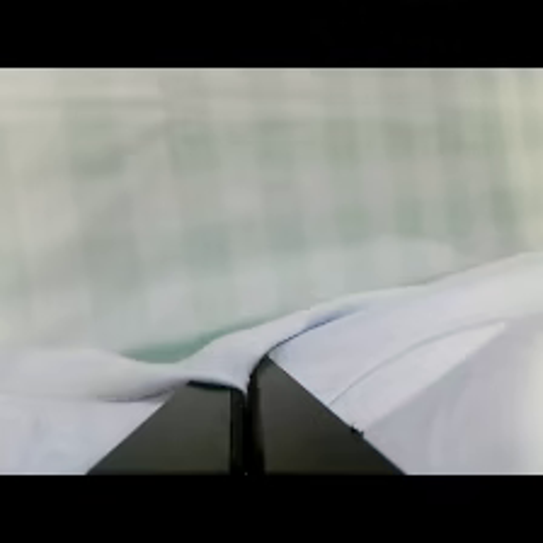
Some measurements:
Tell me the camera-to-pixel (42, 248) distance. ~38.2 cm
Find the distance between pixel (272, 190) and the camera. ~48.4 cm
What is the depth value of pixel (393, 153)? ~56.4 cm
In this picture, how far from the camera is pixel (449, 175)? ~60.7 cm
